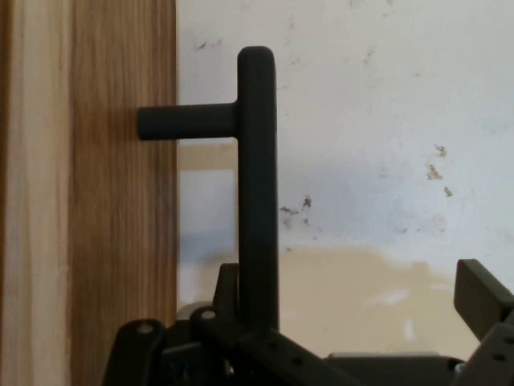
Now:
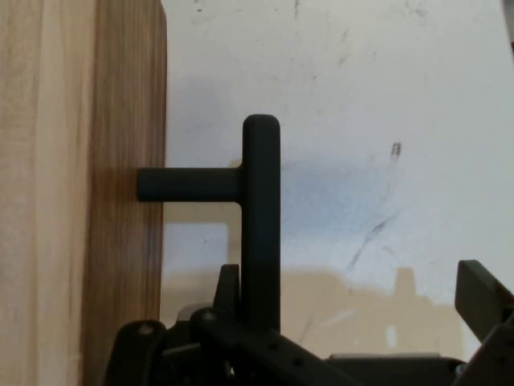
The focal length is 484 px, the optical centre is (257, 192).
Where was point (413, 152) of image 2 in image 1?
out of view
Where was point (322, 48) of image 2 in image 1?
out of view
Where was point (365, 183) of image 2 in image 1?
out of view
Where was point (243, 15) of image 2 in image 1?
out of view
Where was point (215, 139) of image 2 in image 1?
out of view
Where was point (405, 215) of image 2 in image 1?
out of view
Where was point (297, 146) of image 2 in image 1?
out of view
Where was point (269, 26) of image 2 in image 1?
out of view
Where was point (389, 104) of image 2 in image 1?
out of view
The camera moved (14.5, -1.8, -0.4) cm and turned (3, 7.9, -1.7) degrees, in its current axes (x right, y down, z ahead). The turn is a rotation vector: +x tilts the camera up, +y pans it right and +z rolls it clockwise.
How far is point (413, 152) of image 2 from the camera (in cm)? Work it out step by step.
Same point in image 1: out of view, so can't triangulate
Depth ~ 26.0 cm
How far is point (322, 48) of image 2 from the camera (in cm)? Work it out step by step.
Same point in image 1: out of view, so can't triangulate
Depth ~ 26.9 cm
